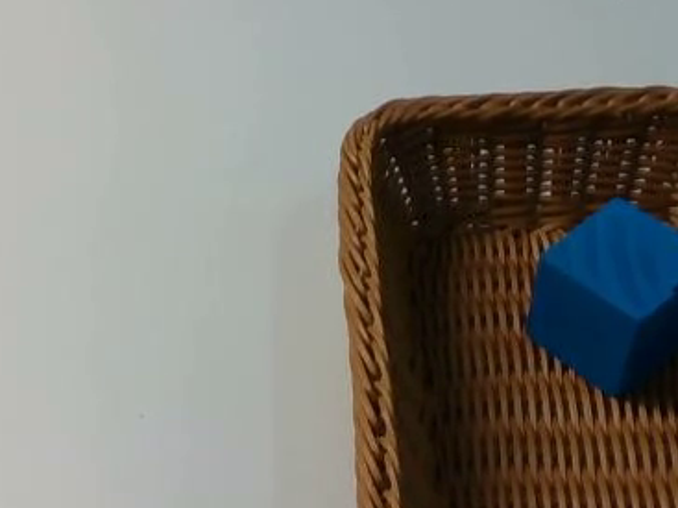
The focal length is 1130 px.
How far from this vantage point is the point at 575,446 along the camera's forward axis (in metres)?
0.469

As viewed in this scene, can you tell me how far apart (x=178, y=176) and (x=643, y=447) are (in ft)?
0.910

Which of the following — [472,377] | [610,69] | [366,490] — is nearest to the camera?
[366,490]

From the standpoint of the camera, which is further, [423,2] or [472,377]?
[423,2]

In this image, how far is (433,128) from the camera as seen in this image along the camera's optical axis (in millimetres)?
532

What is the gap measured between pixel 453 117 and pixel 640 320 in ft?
0.450

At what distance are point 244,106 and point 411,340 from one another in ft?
0.681

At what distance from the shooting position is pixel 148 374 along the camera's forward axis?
507 millimetres

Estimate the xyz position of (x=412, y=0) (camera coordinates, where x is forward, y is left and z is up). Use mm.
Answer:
(718, -45, 155)

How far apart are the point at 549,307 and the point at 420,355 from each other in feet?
0.196

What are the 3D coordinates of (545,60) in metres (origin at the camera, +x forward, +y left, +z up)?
(0.672, -0.118, 0.110)

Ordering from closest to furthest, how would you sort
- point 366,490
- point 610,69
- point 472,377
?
point 366,490, point 472,377, point 610,69

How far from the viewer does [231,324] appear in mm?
528

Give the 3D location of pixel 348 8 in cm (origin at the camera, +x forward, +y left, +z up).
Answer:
(71.3, -0.5, 15.0)

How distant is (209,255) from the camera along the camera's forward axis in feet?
1.842

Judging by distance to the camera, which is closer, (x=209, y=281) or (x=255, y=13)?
(x=209, y=281)

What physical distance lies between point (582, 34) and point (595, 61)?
0.028 metres

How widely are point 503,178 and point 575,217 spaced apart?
0.042 meters

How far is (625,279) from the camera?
17.98 inches

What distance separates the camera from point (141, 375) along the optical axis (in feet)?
1.662

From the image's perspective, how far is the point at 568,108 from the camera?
0.529 meters

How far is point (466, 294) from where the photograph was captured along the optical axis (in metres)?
0.529

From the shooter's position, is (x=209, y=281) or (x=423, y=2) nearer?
(x=209, y=281)
